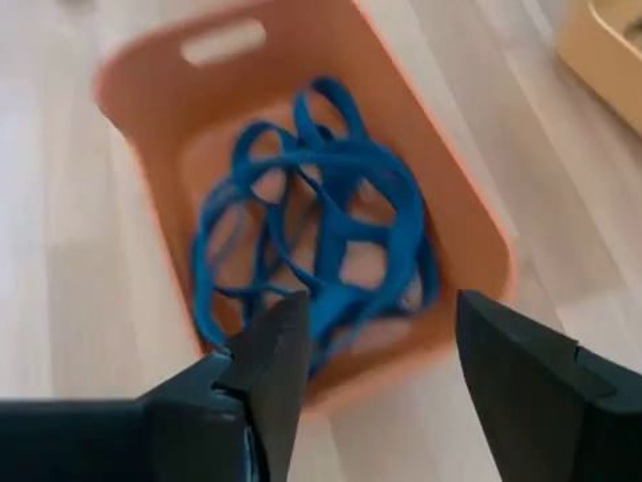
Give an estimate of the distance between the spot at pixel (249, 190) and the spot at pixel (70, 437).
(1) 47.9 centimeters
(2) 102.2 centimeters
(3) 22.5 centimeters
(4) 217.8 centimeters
3
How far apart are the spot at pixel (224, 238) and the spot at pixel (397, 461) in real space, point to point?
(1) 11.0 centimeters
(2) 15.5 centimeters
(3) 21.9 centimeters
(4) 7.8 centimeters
2
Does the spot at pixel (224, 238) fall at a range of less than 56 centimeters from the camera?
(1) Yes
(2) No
1
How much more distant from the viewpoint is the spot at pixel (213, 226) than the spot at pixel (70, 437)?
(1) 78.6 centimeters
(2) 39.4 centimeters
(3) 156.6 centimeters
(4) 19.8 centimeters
4
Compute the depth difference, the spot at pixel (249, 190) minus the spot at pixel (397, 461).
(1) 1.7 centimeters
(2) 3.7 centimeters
2
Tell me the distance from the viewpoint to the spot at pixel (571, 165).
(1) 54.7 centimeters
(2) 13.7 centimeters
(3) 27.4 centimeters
3
